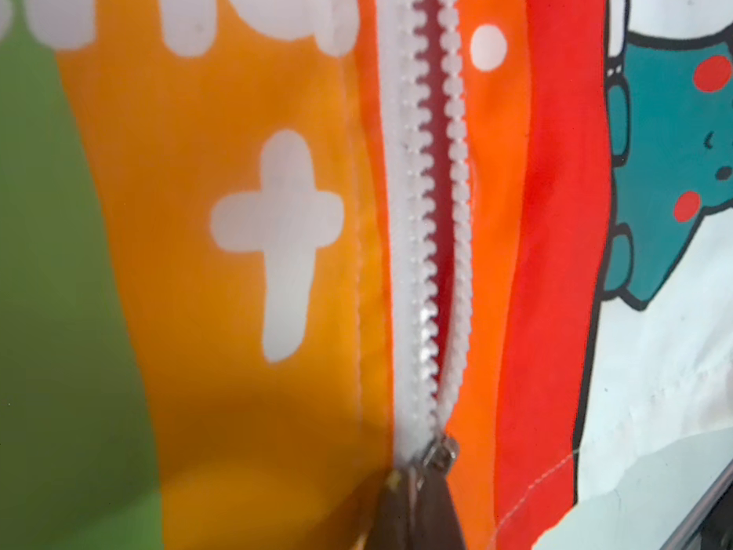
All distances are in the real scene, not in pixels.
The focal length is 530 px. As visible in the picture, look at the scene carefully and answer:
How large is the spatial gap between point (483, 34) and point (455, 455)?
0.084 m

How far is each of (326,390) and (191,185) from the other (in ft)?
0.137

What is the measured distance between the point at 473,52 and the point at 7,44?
68 millimetres

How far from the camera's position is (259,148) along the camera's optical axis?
0.246 feet

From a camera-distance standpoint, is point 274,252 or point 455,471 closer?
point 274,252

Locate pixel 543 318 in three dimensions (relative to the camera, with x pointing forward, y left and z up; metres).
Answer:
(0.129, -0.044, -0.010)

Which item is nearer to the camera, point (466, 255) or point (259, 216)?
point (259, 216)

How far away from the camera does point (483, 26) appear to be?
8.9 centimetres

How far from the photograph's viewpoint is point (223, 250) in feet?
0.255

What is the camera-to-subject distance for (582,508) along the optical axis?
0.187 meters

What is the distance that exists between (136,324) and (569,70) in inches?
3.67

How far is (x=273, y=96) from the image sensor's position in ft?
0.239

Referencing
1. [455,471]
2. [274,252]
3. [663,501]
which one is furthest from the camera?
[663,501]

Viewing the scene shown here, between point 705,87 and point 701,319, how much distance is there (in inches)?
3.05

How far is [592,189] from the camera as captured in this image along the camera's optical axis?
12.3 centimetres

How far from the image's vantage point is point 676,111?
0.437ft

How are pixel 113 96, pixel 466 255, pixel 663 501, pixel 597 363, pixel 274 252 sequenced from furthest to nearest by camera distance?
1. pixel 663 501
2. pixel 597 363
3. pixel 466 255
4. pixel 274 252
5. pixel 113 96

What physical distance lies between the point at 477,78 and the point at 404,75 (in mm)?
18

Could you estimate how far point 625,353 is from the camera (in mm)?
160

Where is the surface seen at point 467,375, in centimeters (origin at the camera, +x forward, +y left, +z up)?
(12.0, -2.3, -2.0)

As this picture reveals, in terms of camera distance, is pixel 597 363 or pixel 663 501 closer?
pixel 597 363

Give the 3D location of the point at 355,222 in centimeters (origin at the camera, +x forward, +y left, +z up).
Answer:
(8.9, 0.2, 0.9)

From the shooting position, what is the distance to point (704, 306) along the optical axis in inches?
6.81
